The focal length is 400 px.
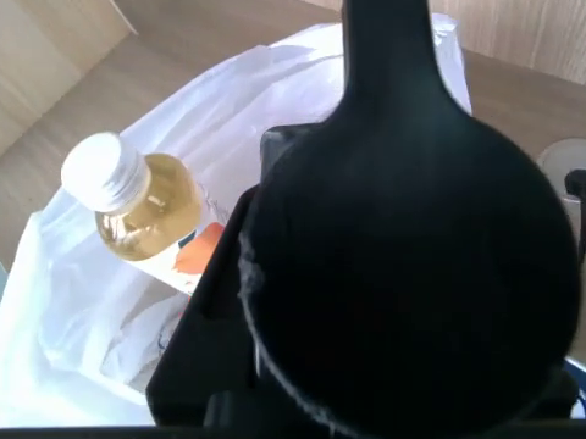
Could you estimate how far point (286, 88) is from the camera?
0.326 meters

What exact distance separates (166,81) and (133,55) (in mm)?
98

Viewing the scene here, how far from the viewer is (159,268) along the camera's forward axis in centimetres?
25.1

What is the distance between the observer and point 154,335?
0.338 m

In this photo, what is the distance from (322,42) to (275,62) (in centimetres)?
3.9

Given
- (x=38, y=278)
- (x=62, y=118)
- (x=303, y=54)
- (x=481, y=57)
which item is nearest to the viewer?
(x=38, y=278)

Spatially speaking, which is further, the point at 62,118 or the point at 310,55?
the point at 62,118

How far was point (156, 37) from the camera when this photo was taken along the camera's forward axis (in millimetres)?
577

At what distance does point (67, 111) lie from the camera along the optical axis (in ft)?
1.825

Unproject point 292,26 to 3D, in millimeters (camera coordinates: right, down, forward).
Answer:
(0, -246, 504)

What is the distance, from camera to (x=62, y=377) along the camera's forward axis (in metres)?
0.271

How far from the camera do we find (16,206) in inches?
19.50

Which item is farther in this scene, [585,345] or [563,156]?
[563,156]

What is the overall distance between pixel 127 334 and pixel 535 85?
16.84 inches

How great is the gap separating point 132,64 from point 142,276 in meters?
0.359

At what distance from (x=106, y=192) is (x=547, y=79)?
15.10 inches

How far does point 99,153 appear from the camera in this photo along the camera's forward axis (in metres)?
0.202

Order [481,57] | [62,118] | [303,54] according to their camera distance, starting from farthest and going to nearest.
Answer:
[62,118], [481,57], [303,54]

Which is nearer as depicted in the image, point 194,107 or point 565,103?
point 194,107

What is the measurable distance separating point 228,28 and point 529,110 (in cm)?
38.7

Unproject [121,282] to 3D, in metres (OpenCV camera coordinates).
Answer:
(-0.147, 0.054, 0.343)

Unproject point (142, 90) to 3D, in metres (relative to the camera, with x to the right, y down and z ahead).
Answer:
(-0.200, -0.171, 0.528)

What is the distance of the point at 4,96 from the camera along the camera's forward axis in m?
0.524
